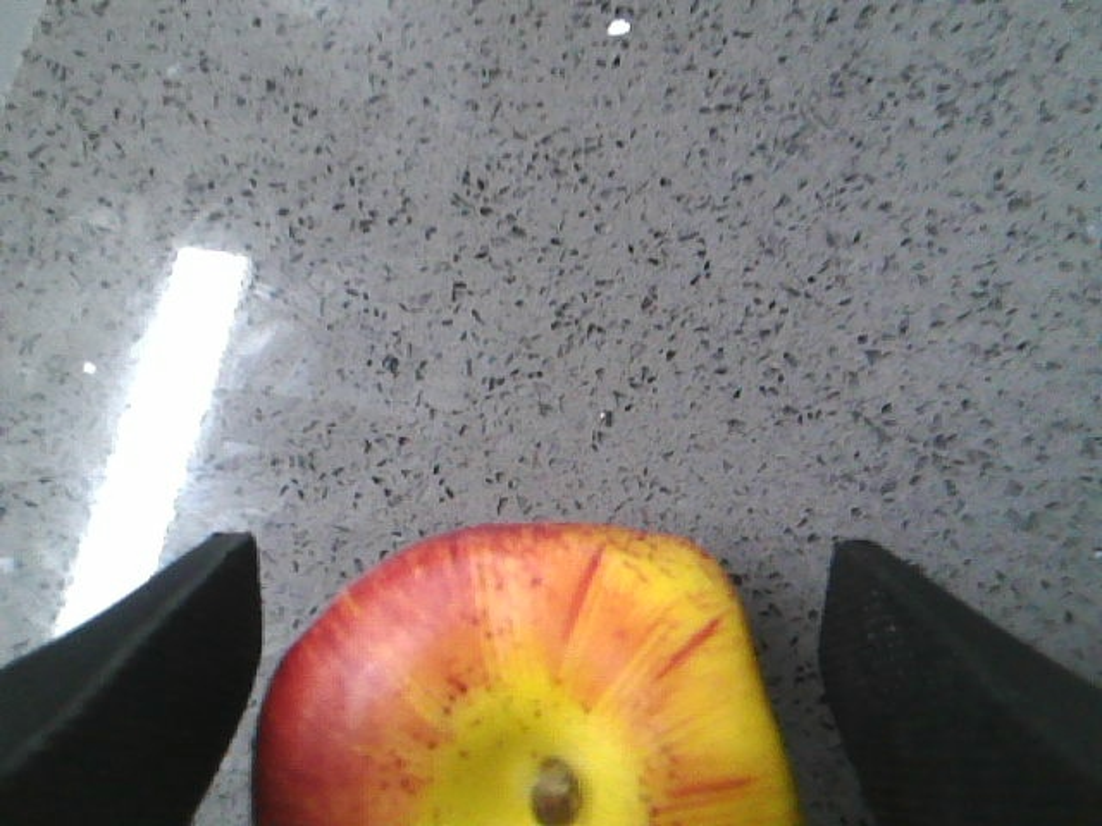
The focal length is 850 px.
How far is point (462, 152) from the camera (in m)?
0.18
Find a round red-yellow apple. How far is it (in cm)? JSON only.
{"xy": [526, 706], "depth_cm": 9.5}
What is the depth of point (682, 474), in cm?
16.3
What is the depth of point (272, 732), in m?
0.10
